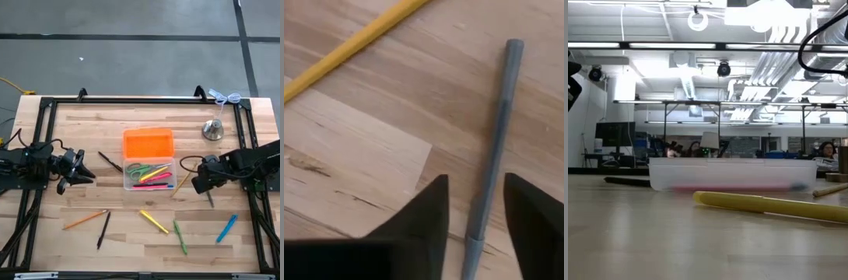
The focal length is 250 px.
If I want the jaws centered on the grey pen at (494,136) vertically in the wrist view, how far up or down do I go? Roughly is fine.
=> 1 cm up.
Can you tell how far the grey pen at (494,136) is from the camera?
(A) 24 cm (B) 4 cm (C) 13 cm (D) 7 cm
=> (C)
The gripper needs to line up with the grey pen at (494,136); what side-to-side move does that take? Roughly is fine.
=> 1 cm to the right.
